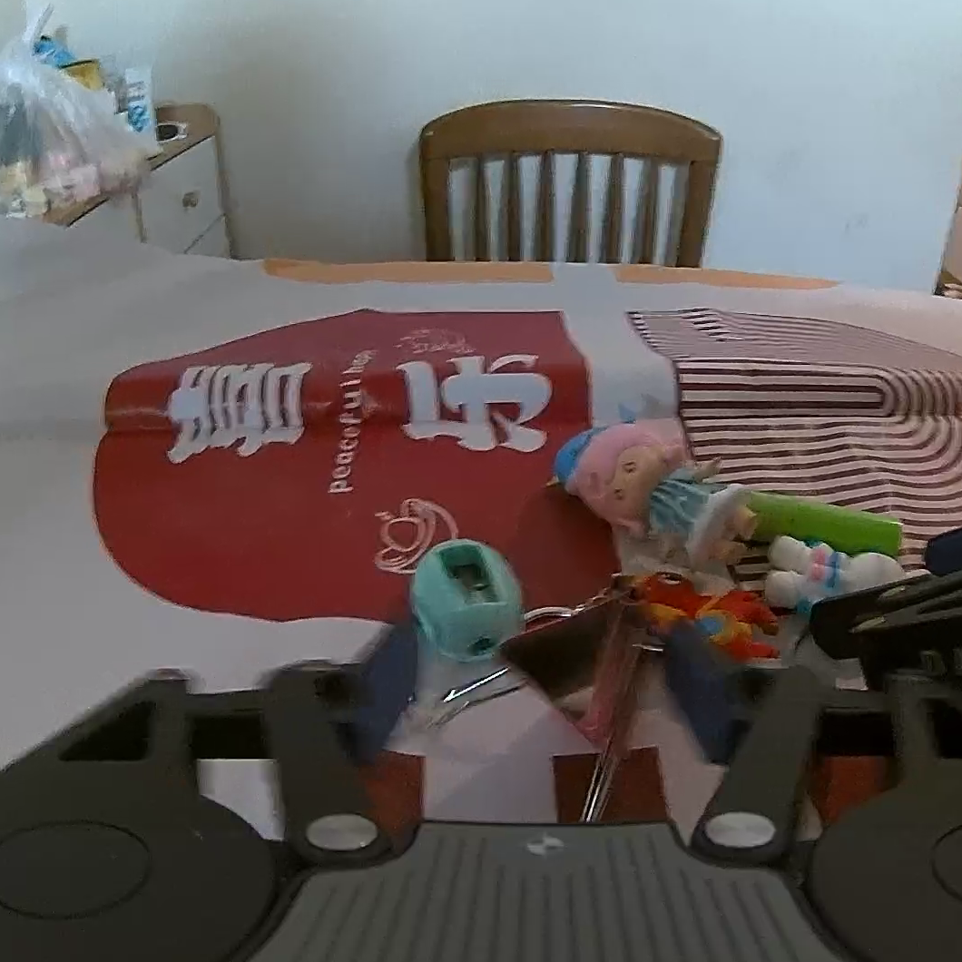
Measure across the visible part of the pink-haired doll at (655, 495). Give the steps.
True span ≈ 3.3 cm
Opposite edges: (632, 533), (683, 450)
Span in the image = √((683 − 632)² + (533 − 450)²) = 97 px
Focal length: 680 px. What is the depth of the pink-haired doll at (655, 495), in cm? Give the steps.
Distance = focal length × true span ÷ span in the image = 680 × 3.3 ÷ 97 = 23.1 cm
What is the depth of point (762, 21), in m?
0.85
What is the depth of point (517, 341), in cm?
33.1
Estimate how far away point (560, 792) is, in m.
0.16
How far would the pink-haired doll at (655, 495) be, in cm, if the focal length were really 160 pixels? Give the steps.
Distance = focal length × true span ÷ span in the image = 160 × 3.3 ÷ 97 = 5.4 cm
